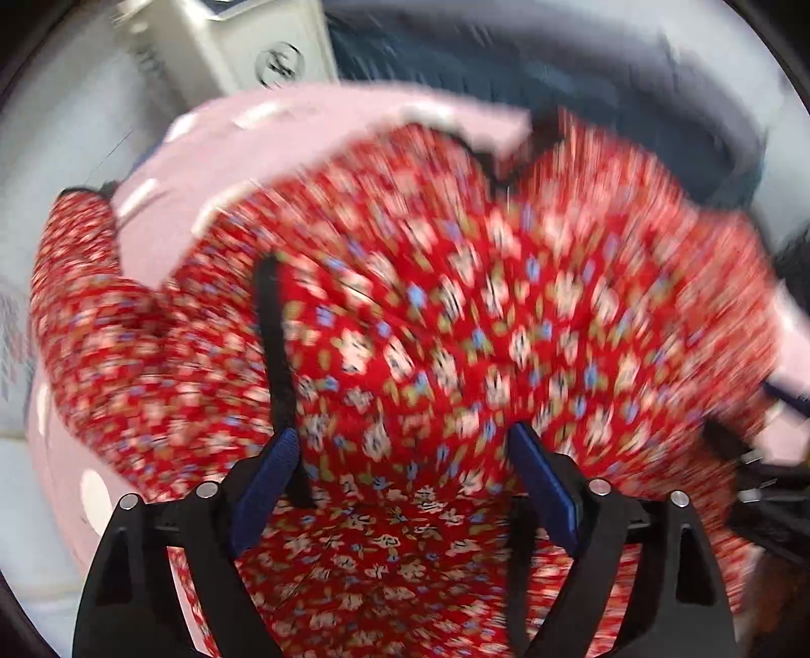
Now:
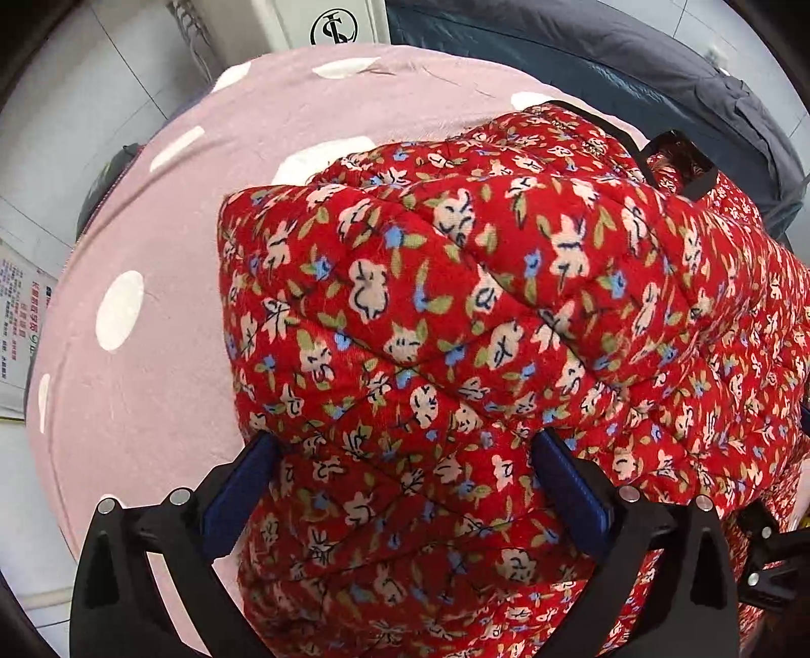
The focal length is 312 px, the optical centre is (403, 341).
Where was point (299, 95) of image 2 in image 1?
[234, 140]
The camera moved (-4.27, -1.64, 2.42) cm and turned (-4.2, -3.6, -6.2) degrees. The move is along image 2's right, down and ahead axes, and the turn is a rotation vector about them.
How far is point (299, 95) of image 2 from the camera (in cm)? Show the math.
Same point in image 1: (234, 140)
Lens distortion: too large to triangulate
Depth: about 22.1 cm
